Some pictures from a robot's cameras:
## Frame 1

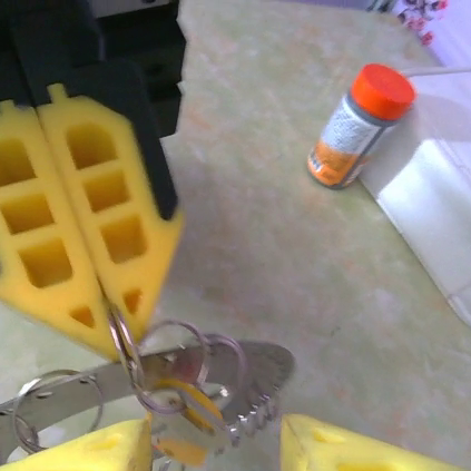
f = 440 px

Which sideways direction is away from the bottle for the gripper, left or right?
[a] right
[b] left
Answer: b
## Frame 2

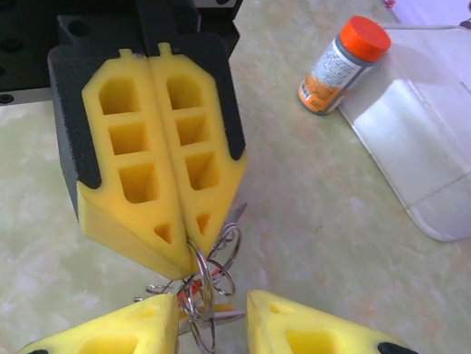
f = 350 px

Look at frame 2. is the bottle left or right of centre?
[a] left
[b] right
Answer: b
